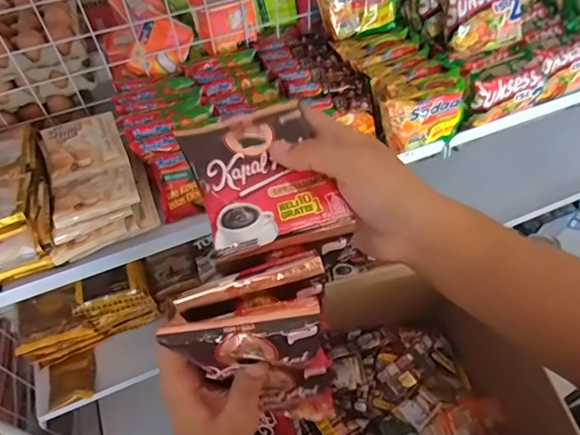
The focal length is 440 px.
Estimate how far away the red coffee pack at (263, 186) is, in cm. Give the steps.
Edges: (214, 248), (349, 207)
Physical size ≈ 8.9 cm
Size in pixels = √((349 - 214)² + (248 - 207)²) = 141 px
Distance = focal length · physical size / size in pixels = 440 · 8.9 / 141 = 27.8 cm
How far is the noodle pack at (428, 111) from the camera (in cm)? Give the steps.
Edges: (384, 129), (466, 106)
Physical size ≈ 13.9 cm
Size in pixels = √((466 - 384)² + (129 - 106)²) = 85 px
Distance = focal length · physical size / size in pixels = 440 · 13.9 / 85 = 72.0 cm
